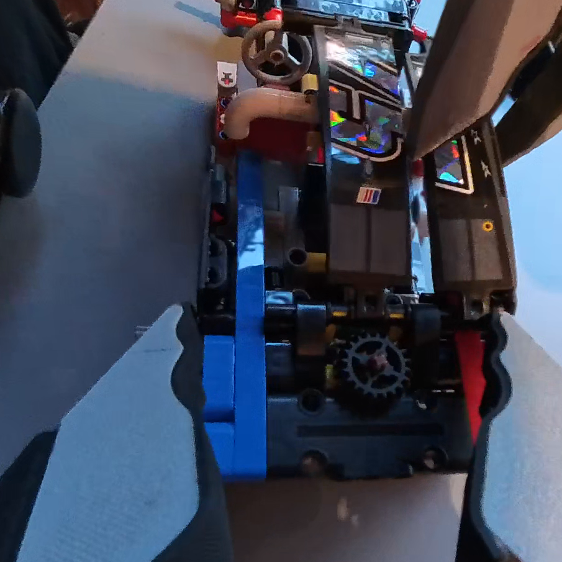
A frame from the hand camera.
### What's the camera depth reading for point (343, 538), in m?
Point (343, 538) lies at roughly 0.154 meters from the camera.

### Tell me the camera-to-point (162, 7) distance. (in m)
Relative to the camera, point (162, 7) sits at a depth of 0.265 meters.

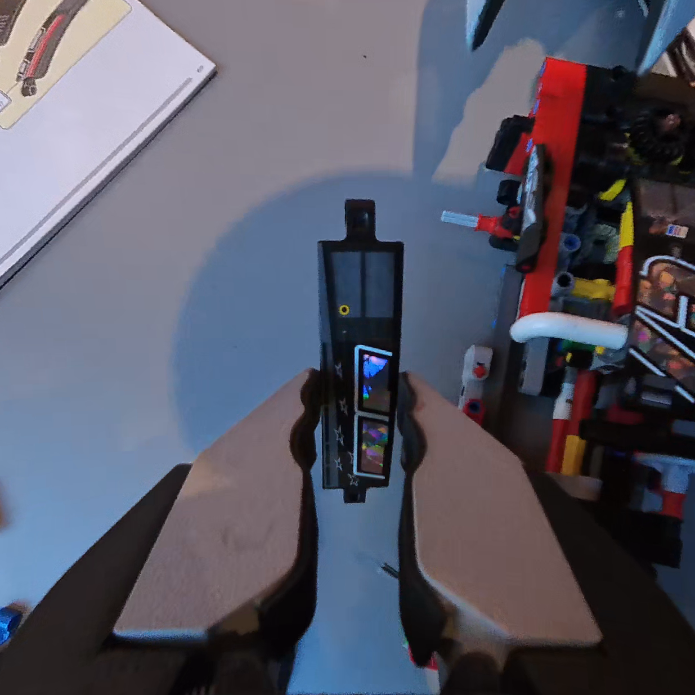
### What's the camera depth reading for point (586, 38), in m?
Point (586, 38) lies at roughly 0.248 meters from the camera.

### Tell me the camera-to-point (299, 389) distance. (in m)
Relative to the camera, point (299, 389) sits at a depth of 0.120 meters.

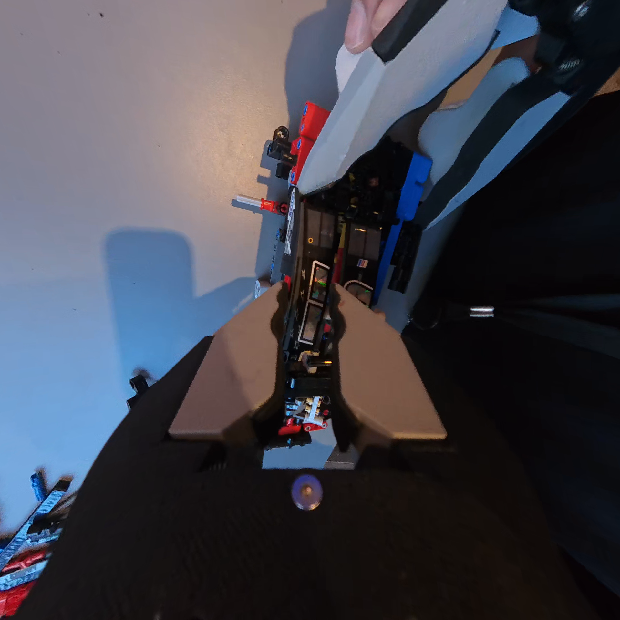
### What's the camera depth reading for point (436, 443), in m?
Point (436, 443) lies at roughly 0.062 meters from the camera.

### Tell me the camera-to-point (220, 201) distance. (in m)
Relative to the camera, point (220, 201) sits at a depth of 0.174 meters.

